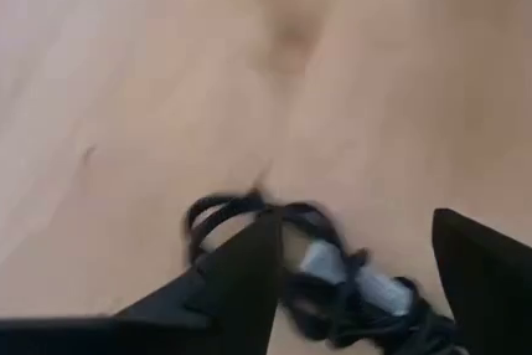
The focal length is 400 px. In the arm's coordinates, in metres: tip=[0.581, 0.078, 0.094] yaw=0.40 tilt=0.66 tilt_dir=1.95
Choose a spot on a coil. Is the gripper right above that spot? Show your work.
Coil: at (344, 289)
Going straight down, the gripper lands at: (343, 254)
Gap right in the picture: about 0.000 m
Gap up in the picture: about -0.015 m
Picture right, in the arm's axes = (cos(yaw), sin(yaw)) = (cos(0.40), sin(0.40)) = (0.921, 0.389)
Picture up, in the arm's axes = (-sin(yaw), cos(yaw)) = (-0.389, 0.921)
Move = gap right * picture right + gap up * picture up = 0.000 * (0.921, 0.389) + (-0.015) * (-0.389, 0.921) = (0.006, -0.014) m
Goal = tip + move = (0.581, 0.078) + (0.006, -0.014) = (0.587, 0.064) m
Length of the move = sqrt(0.006^2 + (-0.014)^2) = 0.015 m
Lined up (within 0.02 m)? 0.015 < 0.02, so yes
